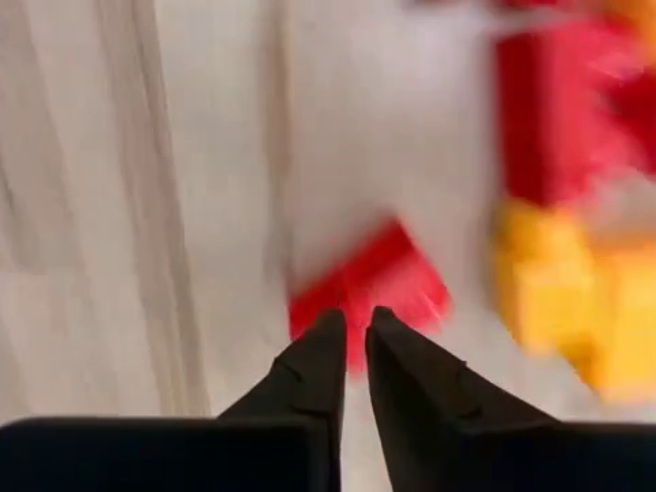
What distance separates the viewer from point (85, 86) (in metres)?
0.171

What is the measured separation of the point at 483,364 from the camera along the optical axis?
229mm

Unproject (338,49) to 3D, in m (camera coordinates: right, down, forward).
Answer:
(0.004, -0.075, 0.170)

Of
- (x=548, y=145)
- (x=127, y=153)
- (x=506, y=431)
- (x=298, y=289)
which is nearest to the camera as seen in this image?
(x=506, y=431)

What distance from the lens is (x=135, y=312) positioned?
20.9 centimetres

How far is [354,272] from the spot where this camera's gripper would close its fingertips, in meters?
0.082

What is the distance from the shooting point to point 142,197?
18.9 cm

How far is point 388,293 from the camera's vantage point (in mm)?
180

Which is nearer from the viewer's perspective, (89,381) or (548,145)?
(548,145)

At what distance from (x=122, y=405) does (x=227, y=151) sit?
148 mm

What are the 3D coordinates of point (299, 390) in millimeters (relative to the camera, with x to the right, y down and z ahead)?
(-4, 21, 64)

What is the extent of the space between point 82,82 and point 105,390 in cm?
15.1

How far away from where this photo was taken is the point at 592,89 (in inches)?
6.03

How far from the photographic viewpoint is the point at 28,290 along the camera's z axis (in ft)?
0.666

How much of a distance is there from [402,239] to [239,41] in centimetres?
10.1

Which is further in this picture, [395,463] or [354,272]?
[354,272]

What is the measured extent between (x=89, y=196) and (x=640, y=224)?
0.244 metres

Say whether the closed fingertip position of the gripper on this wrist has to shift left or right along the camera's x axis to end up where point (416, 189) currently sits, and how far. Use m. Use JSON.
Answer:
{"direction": "right", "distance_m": 0.030}

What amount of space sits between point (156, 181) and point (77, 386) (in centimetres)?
12.1

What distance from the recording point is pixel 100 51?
0.166 metres

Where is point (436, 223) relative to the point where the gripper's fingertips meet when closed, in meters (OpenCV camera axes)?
(0.040, -0.029, 0.089)

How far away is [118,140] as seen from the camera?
0.179 meters

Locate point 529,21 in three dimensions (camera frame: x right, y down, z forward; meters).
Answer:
(0.073, -0.081, 0.160)

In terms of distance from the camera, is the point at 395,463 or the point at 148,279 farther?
the point at 148,279

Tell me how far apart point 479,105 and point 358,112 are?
49 mm

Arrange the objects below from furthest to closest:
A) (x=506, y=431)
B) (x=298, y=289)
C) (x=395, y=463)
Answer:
(x=298, y=289)
(x=395, y=463)
(x=506, y=431)

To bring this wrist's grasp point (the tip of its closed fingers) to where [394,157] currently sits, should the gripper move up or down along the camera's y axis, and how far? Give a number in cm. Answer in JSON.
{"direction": "up", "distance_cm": 5.6}
